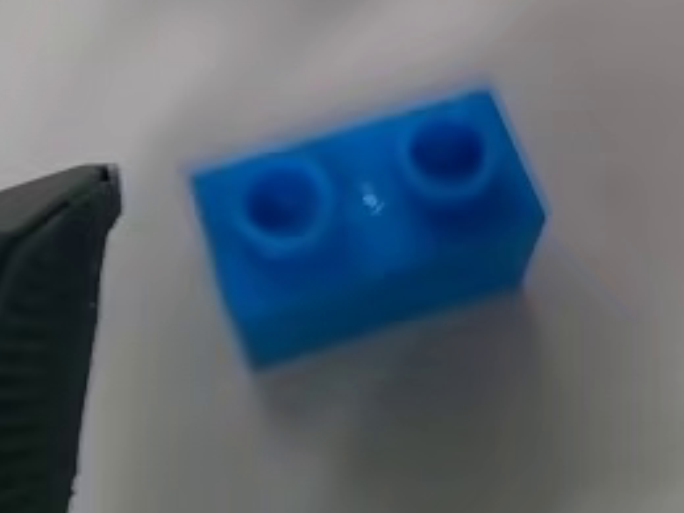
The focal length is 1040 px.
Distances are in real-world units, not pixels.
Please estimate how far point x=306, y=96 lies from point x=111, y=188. 3.3 cm
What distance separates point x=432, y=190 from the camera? 9.8 cm
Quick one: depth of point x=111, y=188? 10.1 cm
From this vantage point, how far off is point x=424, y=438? 11.1 cm
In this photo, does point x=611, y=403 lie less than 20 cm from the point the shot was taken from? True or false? true
